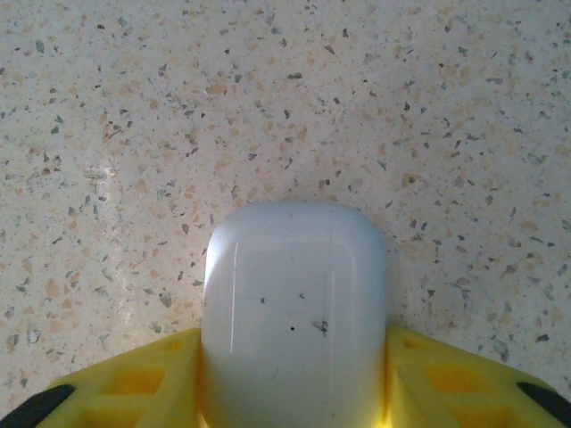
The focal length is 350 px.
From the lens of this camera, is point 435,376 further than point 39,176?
No

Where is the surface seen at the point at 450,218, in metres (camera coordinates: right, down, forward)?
(0.047, 0.000, 0.101)

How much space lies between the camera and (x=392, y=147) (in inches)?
4.12

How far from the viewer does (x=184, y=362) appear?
72mm

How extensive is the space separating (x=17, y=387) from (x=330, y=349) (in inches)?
3.41

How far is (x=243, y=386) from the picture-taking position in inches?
2.96

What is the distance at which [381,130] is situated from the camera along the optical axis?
10.5cm

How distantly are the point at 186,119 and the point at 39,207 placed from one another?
0.051 meters

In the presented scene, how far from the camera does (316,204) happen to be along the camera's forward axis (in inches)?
3.47

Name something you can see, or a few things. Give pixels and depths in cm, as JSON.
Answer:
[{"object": "white case", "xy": [295, 312], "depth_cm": 7.7}]

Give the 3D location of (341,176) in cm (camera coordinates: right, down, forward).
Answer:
(1.6, -1.2, 10.3)

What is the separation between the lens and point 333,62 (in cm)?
10.9

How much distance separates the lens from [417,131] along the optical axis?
4.15 inches

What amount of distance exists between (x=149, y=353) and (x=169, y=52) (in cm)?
8.9

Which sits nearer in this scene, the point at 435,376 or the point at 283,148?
the point at 435,376

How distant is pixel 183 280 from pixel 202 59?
2.70 inches

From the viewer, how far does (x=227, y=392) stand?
0.248ft
